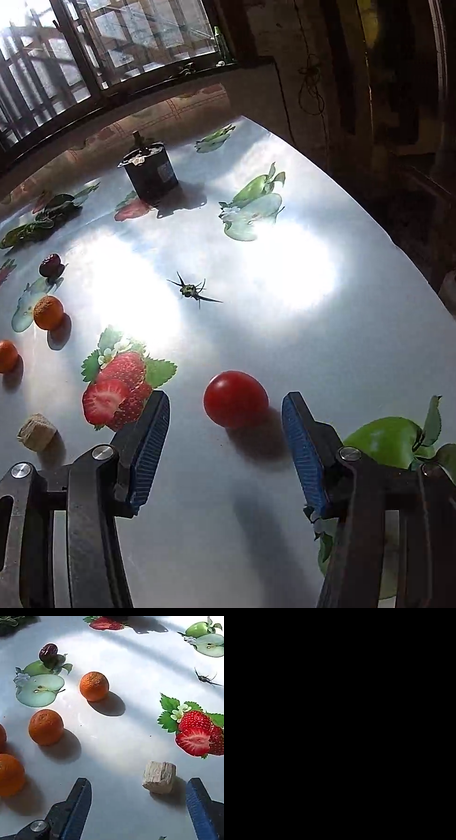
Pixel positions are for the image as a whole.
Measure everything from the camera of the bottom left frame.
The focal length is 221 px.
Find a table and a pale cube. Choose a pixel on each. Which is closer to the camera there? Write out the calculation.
Table: pixel (126, 713), depth ≈ 22.7 cm
Pale cube: pixel (159, 776), depth ≈ 16.3 cm
Compare the depths: 16.3 < 22.7
Closer to the camera: pale cube
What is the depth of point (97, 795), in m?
0.17
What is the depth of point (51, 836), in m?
0.07
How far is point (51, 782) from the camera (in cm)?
17.2
